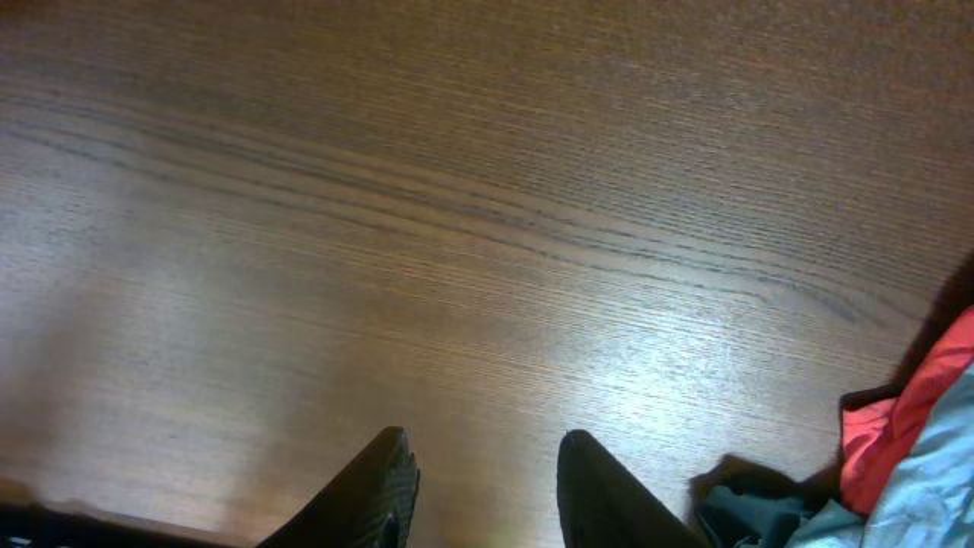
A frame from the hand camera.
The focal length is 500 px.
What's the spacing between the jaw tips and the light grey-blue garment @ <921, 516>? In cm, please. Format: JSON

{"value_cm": 30.6}

